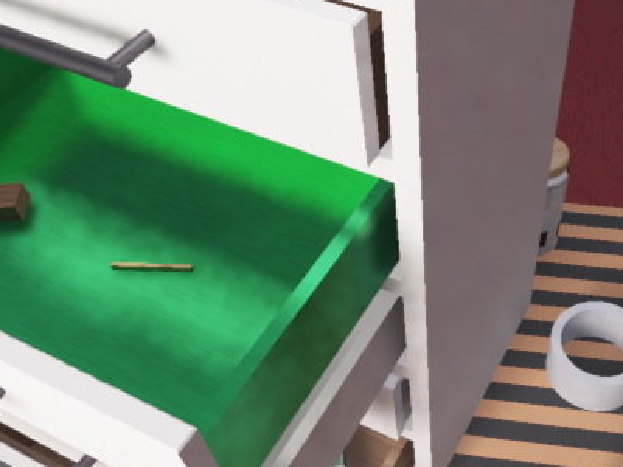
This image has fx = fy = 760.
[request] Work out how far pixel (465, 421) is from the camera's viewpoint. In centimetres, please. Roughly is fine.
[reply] About 67 centimeters.
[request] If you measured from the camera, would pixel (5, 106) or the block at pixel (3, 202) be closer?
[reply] The block at pixel (3, 202).
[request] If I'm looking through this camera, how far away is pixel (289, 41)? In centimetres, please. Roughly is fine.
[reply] About 33 centimeters.
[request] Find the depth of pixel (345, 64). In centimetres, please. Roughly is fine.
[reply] About 32 centimeters.
